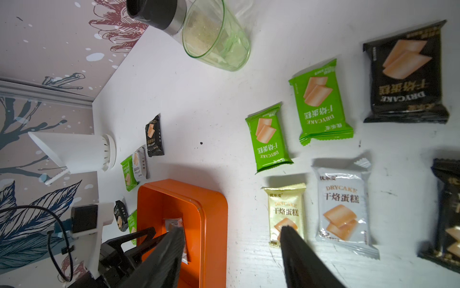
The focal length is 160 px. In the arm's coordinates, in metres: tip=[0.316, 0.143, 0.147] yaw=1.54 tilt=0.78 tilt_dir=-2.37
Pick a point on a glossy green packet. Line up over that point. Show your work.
Glossy green packet: pixel (317, 92)
Going straight down, the gripper lands at: (290, 192)
Offset right in the image ≈ 0.032 m
Offset up in the image ≈ 0.108 m
Image right, in the arm's axes = (cos(yaw), sin(yaw)) = (cos(1.54), sin(1.54)) = (0.031, 1.000)
Image up, in the arm's axes = (-sin(yaw), cos(yaw)) = (-1.000, 0.031)
Move = offset right × image right + offset up × image up = 0.032 × (0.031, 1.000) + 0.108 × (-1.000, 0.031) = (-0.107, 0.035) m
Target = tip + move = (0.316, 0.143) + (-0.107, 0.035) = (0.209, 0.178) m
Distance to move = √((-0.107)² + 0.035²) = 0.113 m
Lined up before the move (within 0.02 m)? 0.113 ≥ 0.02, so no
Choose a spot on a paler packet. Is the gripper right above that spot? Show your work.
Paler packet: pixel (342, 184)
Going straight down, the gripper lands at: (290, 192)
Offset right in the image ≈ 0.054 m
Offset up in the image ≈ 0.015 m
Image right, in the arm's axes = (cos(yaw), sin(yaw)) = (cos(1.54), sin(1.54)) = (0.031, 1.000)
Image up, in the arm's axes = (-sin(yaw), cos(yaw)) = (-1.000, 0.031)
Move = offset right × image right + offset up × image up = 0.054 × (0.031, 1.000) + 0.015 × (-1.000, 0.031) = (-0.013, 0.054) m
Target = tip + move = (0.316, 0.143) + (-0.013, 0.054) = (0.303, 0.197) m
Distance to move = √((-0.013)² + 0.054²) = 0.056 m
Lined up (within 0.02 m)? 0.056 ≥ 0.02, so no
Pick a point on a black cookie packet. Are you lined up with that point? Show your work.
Black cookie packet: pixel (406, 95)
Going straight down, the gripper lands at: (290, 192)
Offset right in the image ≈ 0.101 m
Offset up in the image ≈ 0.093 m
Image right, in the arm's axes = (cos(yaw), sin(yaw)) = (cos(1.54), sin(1.54)) = (0.031, 1.000)
Image up, in the arm's axes = (-sin(yaw), cos(yaw)) = (-1.000, 0.031)
Move = offset right × image right + offset up × image up = 0.101 × (0.031, 1.000) + 0.093 × (-1.000, 0.031) = (-0.090, 0.104) m
Target = tip + move = (0.316, 0.143) + (-0.090, 0.104) = (0.226, 0.247) m
Distance to move = √((-0.090)² + 0.104²) = 0.138 m
Lined up (within 0.02 m)? 0.138 ≥ 0.02, so no
